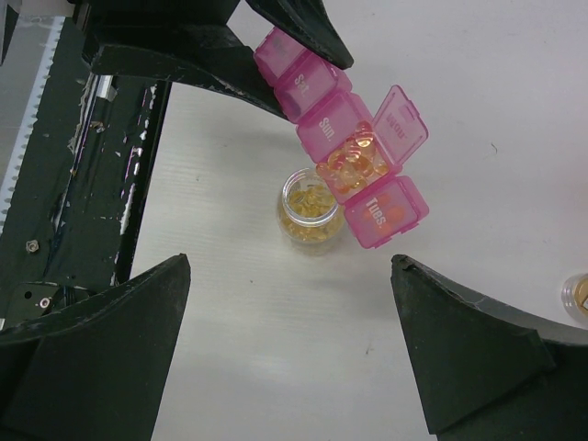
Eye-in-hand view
> Which way should the end effector shift to line up with the jar located at x=310, y=220, left or right?
right
> how much further forward from the jaw tips to the jar located at x=310, y=220
Give it in cm.
5.7 cm
> Please find the distance between the pink pill box located at x=358, y=151 and the gripper's fingertips. Give it in cm.
7.9 cm
